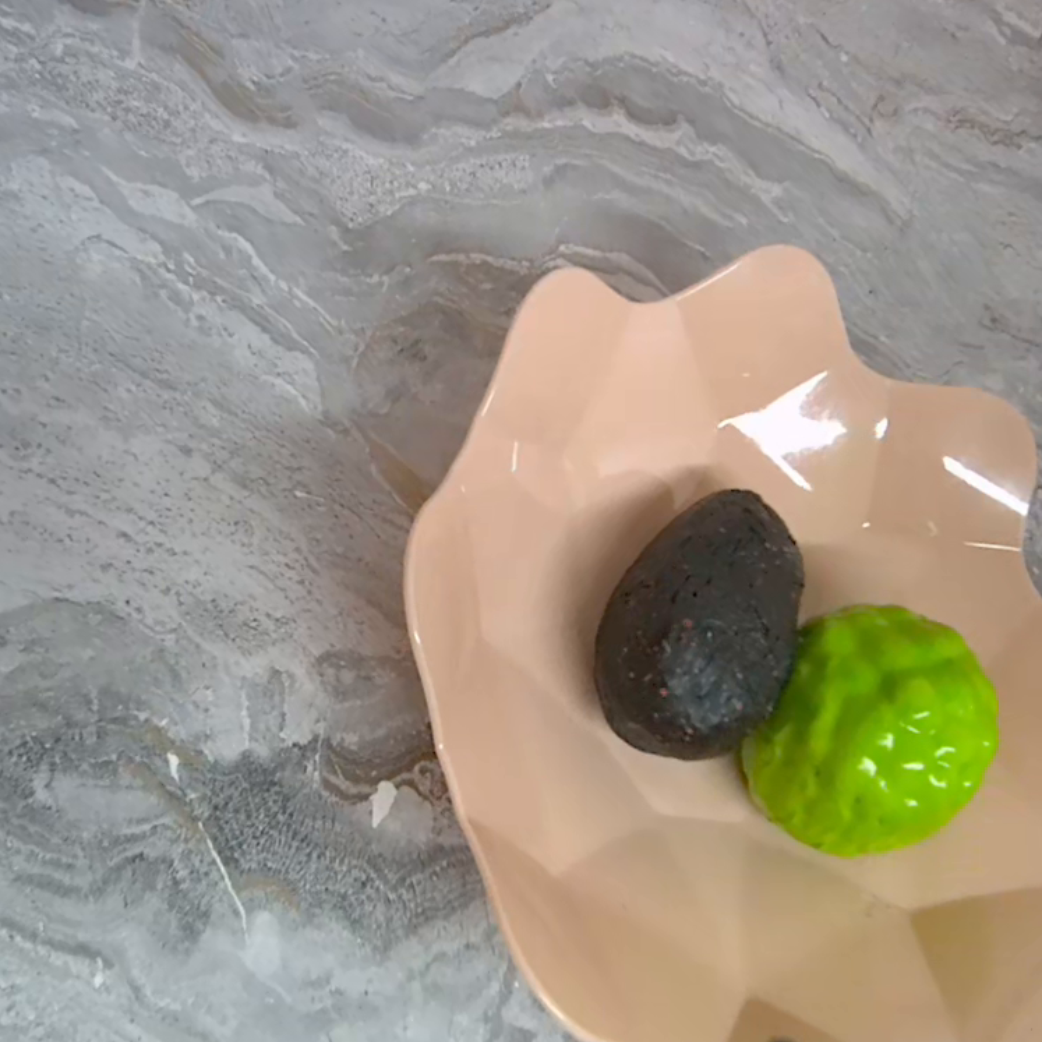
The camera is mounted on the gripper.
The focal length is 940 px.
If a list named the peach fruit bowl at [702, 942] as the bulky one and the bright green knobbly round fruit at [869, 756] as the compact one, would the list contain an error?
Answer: no
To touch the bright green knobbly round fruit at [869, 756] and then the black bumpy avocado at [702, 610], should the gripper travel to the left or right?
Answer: left
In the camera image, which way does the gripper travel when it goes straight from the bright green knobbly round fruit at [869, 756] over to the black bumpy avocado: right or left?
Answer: left
